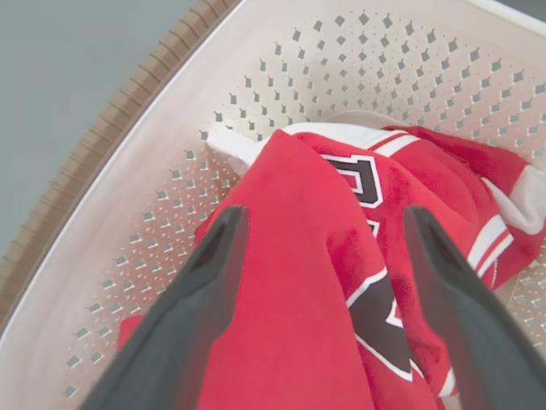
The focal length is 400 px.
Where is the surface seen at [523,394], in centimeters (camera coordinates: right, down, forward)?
(3.6, 2.8, 5.5)

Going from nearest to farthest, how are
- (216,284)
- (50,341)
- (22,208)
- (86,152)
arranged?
(216,284) < (86,152) < (50,341) < (22,208)

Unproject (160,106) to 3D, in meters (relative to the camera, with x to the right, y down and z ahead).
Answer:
(-0.052, -0.045, 0.187)

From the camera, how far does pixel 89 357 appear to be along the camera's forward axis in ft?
0.736

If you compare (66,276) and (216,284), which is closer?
(216,284)

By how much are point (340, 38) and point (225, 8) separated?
6.4 cm

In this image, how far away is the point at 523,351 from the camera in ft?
0.195

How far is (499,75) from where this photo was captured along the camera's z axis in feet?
0.546

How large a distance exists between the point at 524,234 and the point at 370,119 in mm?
114

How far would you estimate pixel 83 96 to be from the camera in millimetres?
370

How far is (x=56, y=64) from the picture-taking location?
1.256ft

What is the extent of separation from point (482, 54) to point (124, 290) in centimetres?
21.9

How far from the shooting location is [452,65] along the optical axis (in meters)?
0.179

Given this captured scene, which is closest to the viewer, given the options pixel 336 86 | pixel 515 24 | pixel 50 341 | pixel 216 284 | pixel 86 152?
pixel 216 284

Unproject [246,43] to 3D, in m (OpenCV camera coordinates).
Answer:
(-0.014, -0.081, 0.196)

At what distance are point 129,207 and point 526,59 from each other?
19.8 cm

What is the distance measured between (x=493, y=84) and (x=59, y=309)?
230mm

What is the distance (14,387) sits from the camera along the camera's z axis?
0.189m

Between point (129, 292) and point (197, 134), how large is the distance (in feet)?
0.313

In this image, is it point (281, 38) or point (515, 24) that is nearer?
point (515, 24)

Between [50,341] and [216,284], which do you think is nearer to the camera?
[216,284]

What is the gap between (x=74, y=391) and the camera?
217mm

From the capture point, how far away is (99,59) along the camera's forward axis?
0.376 m
